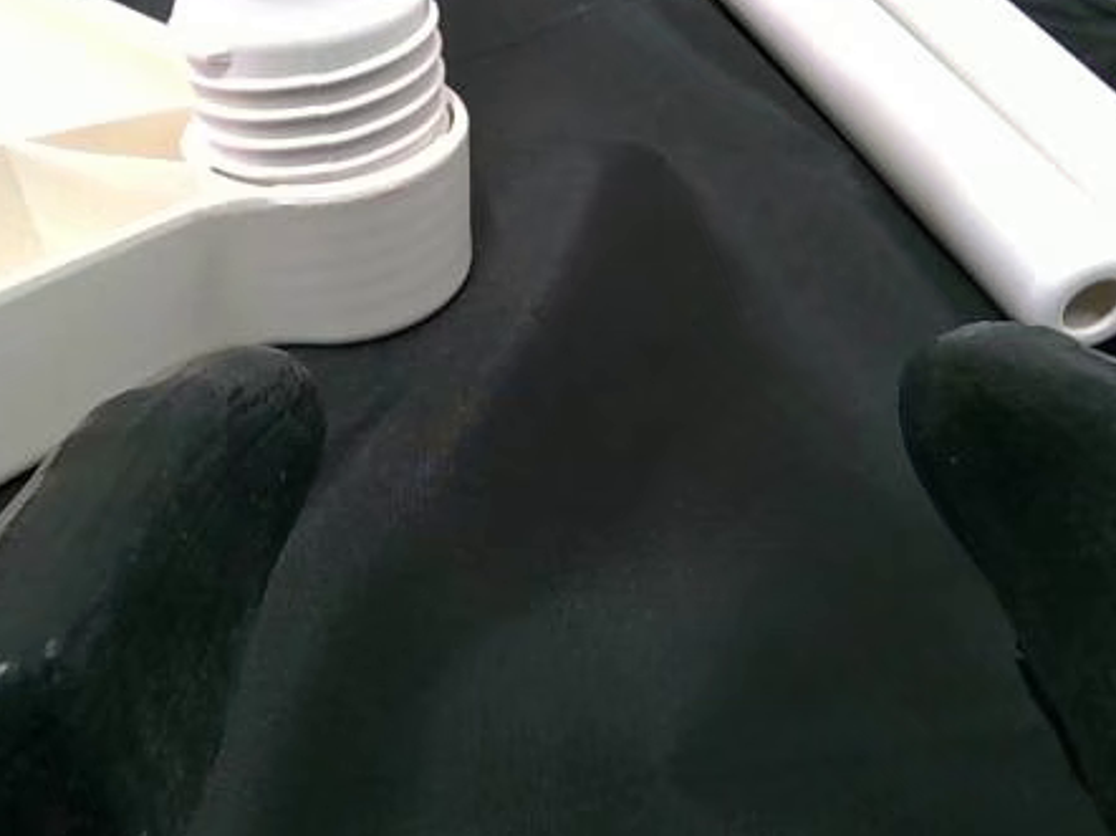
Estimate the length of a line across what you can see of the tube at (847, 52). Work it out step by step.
True size: about 2.9 cm
Edge pixels: (808, 94), (885, 14)
Size in the image = sqrt((885 - 808)^2 + (94 - 14)^2) = 111 px
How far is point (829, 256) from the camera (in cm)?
21.6
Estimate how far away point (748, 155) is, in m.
0.25
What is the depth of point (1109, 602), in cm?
7.1
